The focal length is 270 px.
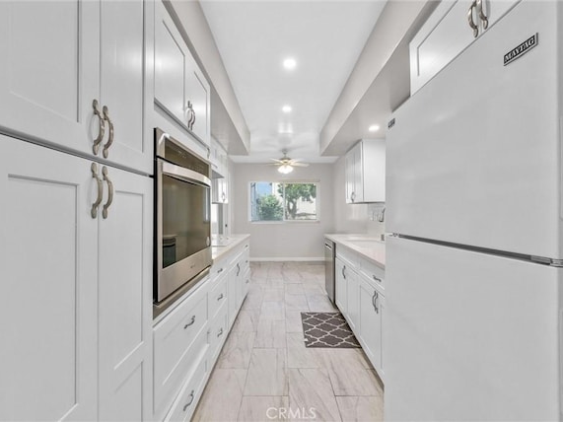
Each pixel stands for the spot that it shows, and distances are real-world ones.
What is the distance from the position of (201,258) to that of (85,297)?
37.7 inches

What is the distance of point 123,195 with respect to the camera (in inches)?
35.5

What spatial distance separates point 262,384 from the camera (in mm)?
1982

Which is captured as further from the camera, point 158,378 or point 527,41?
point 158,378

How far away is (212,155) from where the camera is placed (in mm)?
3352

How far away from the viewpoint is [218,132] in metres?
3.58

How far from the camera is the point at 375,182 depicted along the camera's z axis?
152 inches

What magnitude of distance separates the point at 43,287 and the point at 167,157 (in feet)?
2.47

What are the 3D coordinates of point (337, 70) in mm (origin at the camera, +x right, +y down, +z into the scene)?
(542, -1349, 2615)

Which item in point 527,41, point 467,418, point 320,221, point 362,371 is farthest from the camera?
point 320,221

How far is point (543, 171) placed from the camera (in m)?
0.54

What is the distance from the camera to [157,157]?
3.71 feet

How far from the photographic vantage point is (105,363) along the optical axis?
79 centimetres

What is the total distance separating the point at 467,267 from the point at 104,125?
1.08 m

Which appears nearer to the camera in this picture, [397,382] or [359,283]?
[397,382]

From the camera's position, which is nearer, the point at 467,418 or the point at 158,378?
the point at 467,418

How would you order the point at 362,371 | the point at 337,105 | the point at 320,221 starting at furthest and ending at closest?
the point at 320,221, the point at 337,105, the point at 362,371

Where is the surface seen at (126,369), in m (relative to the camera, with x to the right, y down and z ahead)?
(-0.51, 0.52, 0.90)

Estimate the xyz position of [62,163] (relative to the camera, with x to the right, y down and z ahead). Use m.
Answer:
(-0.51, -0.11, 0.63)

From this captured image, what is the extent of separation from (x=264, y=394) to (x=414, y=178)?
1.73m

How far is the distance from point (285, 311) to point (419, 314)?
8.94 ft

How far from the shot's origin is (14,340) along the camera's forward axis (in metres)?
0.52

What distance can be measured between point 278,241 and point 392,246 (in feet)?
19.8
